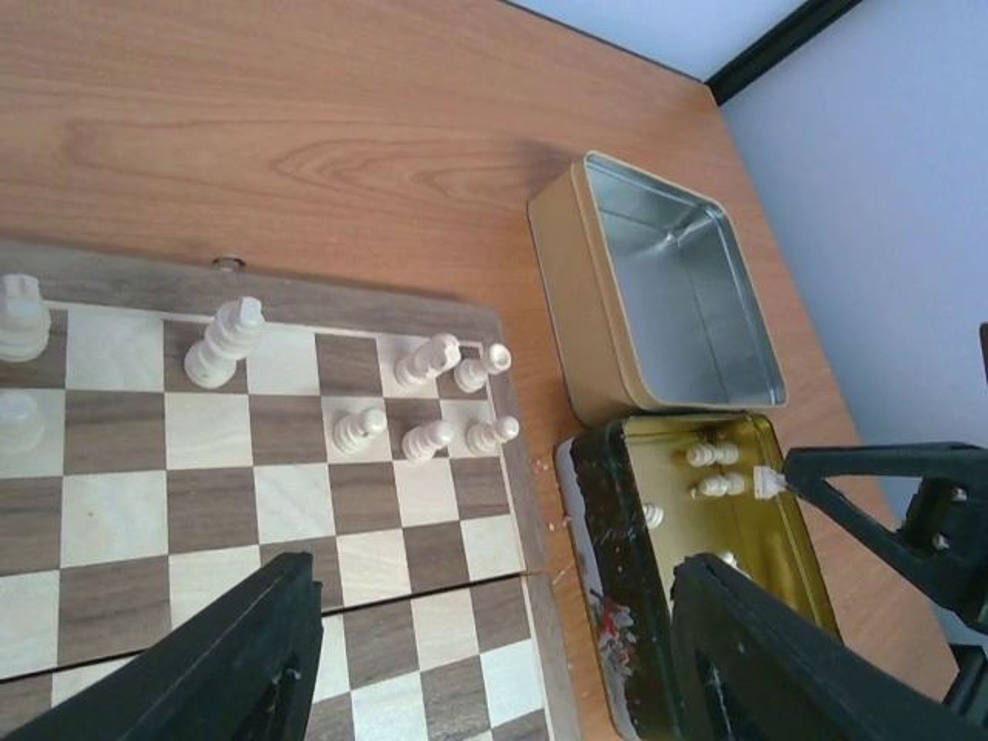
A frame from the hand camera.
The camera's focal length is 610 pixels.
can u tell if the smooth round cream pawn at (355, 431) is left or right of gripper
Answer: Left, no doubt.
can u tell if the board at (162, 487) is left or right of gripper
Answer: Left, no doubt.
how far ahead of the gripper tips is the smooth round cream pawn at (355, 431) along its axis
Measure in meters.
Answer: 0.143 m more.
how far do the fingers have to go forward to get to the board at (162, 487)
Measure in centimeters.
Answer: Roughly 10.2 cm.
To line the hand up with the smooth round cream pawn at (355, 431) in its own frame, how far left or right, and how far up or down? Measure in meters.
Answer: Go 0.058 m left and 0.055 m down.
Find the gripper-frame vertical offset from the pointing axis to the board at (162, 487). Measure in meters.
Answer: The gripper should go 0.054 m down.
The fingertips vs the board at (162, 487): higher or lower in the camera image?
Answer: In the camera image, the fingertips appear lower than the board at (162, 487).
